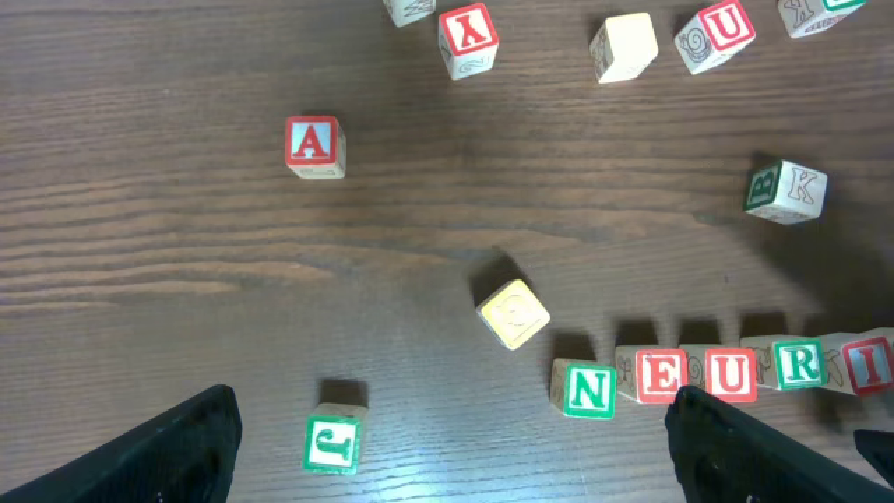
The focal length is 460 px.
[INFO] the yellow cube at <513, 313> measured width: 3.1 cm
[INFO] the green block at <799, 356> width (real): 2.7 cm
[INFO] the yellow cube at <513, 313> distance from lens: 26.1 cm
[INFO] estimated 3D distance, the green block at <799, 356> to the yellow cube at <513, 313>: 16.7 cm
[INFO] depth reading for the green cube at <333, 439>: 24.8 cm
